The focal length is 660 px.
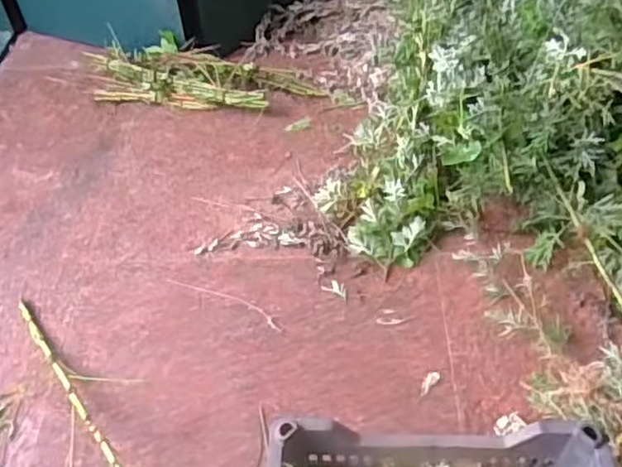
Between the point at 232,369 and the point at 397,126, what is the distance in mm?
487

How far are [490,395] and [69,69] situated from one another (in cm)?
109.8

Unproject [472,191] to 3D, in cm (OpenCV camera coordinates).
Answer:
(24.9, -6.4, 102.3)

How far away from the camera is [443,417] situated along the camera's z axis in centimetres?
87.1

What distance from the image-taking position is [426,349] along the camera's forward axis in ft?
3.093

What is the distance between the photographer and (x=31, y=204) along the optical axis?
3.873 feet

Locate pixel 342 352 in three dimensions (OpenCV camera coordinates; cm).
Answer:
(4.4, 17.0, 95.0)

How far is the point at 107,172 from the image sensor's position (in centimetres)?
122.3

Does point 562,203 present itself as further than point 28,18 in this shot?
No

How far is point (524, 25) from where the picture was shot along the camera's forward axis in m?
1.069

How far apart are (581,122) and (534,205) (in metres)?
0.147

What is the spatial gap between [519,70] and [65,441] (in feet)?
2.827

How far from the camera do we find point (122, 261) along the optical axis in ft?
3.565

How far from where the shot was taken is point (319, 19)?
58.88 inches

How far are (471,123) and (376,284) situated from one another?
0.955 feet

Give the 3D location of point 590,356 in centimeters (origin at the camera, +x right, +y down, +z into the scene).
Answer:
(39.8, 17.5, 94.6)

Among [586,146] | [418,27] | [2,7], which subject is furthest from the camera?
[2,7]

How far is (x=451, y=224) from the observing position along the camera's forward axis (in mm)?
1062

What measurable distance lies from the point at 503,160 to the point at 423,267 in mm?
203

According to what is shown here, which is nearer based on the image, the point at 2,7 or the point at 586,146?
the point at 586,146

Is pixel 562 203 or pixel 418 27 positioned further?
pixel 418 27

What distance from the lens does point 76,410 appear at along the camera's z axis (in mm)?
866

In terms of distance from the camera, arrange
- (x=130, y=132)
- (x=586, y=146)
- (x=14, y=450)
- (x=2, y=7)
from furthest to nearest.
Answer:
(x=2, y=7), (x=130, y=132), (x=586, y=146), (x=14, y=450)
